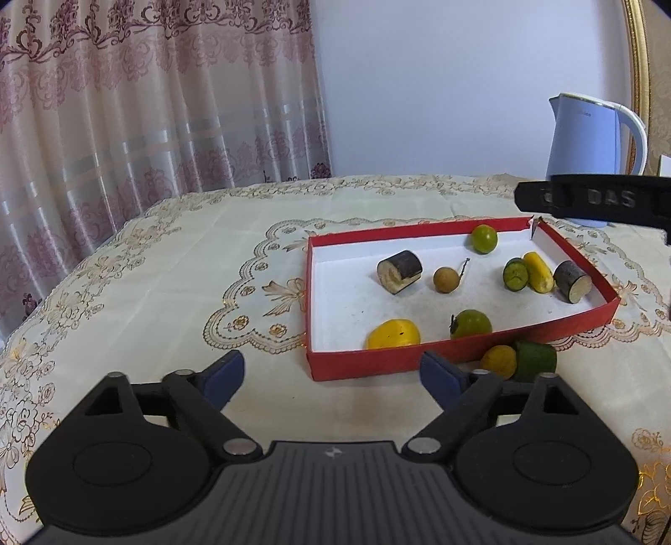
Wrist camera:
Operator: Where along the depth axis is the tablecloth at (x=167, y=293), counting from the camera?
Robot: approximately 366 millimeters
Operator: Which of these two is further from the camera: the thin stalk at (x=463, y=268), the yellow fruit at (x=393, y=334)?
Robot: the thin stalk
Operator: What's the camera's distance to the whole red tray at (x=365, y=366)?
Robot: approximately 228 millimeters
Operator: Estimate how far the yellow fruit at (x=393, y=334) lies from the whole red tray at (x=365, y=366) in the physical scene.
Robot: approximately 35 millimeters
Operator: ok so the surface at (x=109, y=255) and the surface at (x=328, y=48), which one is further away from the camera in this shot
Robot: the surface at (x=328, y=48)
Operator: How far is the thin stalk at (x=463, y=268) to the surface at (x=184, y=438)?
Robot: approximately 326 millimeters
